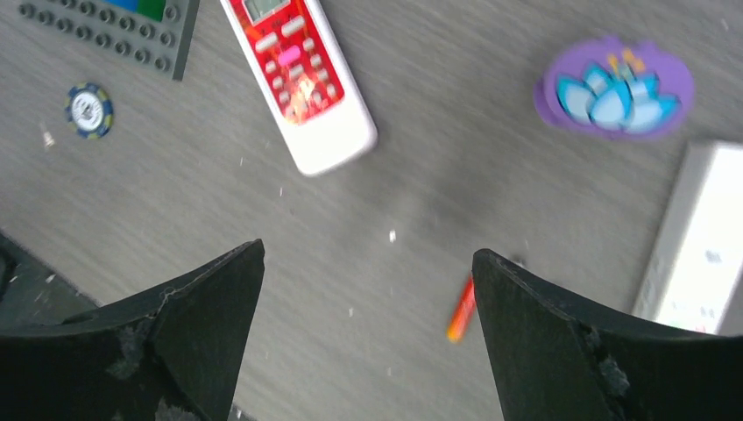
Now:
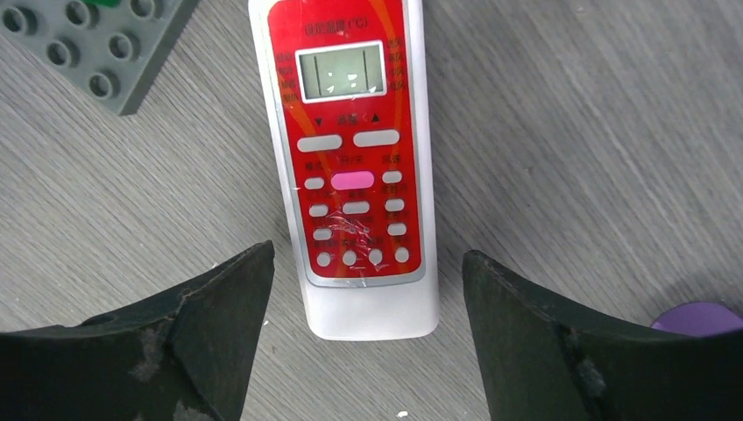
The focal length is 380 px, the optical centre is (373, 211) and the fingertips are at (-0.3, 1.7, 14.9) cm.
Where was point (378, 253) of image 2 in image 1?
[318, 95]
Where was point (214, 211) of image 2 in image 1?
[232, 122]
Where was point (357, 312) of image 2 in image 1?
[318, 139]
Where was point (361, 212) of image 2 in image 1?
[299, 73]
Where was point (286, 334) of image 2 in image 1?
[295, 195]
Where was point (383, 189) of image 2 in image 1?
[307, 54]
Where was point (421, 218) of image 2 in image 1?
[333, 61]
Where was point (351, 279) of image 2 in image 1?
[308, 118]
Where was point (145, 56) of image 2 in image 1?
[177, 42]
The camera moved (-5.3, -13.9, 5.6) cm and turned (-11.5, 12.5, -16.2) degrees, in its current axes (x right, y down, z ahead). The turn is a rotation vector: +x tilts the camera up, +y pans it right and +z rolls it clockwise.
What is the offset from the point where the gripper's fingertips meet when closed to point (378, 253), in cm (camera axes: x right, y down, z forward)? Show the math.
Same point in image 1: (318, 95)
Lens distortion: small
Without the rotation = (318, 95) rotated by (11.5, -12.5, 16.2) degrees = (273, -29)
Parallax in y = -29 - 253 = -282 px
Pixels from centre = -29 - 211 = -240 px
Depth = (focal length * move down - pixels from centre * move ahead) / parallax = (380 * (-13.9) - (-240) * 5.6) / (-282) = (-5282 - (-1344)) / (-282) = -3938 / (-282) = 14.0 cm
Right of the camera = (x - centre x) * depth / focal length = (378 - 373) * 14.0 / 380 = 0.2 cm
Down from the camera = (y - centre y) * depth / focal length = (253 - 211) * 14.0 / 380 = 1.5 cm
From the fingertips = (right, down, depth) - fingertips = (0.2, 1.5, 14.0) - (-0.3, 1.7, 14.9) = (0.5, -0.2, -0.9) cm
If I closed now, would that point be between the fingertips? yes
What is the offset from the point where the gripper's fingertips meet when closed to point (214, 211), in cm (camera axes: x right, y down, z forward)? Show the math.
Same point in image 1: (232, 122)
Lens distortion: small
Without the rotation = (232, 122) rotated by (11.5, -12.5, 16.2) degrees = (161, -36)
Parallax in y = -36 - 211 = -247 px
Pixels from centre = -36 - 211 = -247 px
Depth = (focal length * move down - pixels from centre * move ahead) / parallax = (380 * (-13.9) - (-247) * 5.6) / (-247) = (-5282 - (-1383.2)) / (-247) = -3898.8 / (-247) = 15.8 cm
Right of the camera = (x - centre x) * depth / focal length = (214 - 373) * 15.8 / 380 = -6.6 cm
Down from the camera = (y - centre y) * depth / focal length = (211 - 211) * 15.8 / 380 = 0.0 cm
From the fingertips = (right, down, depth) - fingertips = (-6.6, 0.0, 15.8) - (-0.3, 1.7, 14.9) = (-6.3, -1.7, 0.9) cm
If I closed now, would that point be between the fingertips? no
